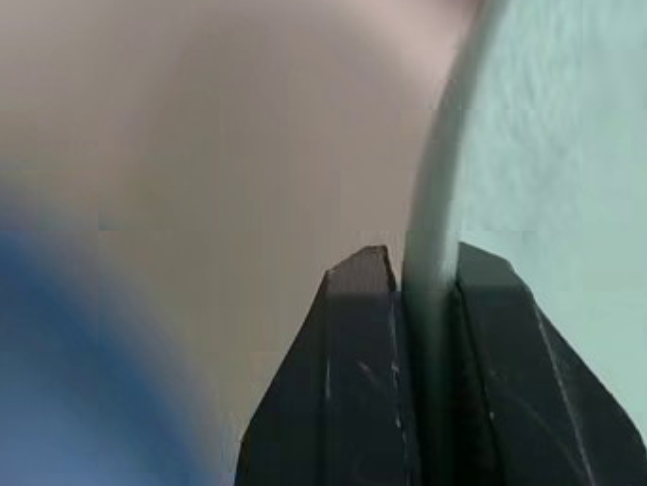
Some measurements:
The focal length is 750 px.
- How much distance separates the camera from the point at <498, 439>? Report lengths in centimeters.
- Roughly 6.4 cm from the viewpoint.
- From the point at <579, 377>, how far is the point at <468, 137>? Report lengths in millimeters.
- Looks like 35 mm.
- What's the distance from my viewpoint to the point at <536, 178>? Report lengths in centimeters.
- The depth is 13.1 cm.
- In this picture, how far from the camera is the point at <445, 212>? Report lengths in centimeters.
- I'd say 8.6 cm.
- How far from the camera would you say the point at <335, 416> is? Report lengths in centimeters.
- 6.6 cm or so.
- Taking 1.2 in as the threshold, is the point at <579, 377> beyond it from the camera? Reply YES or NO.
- YES
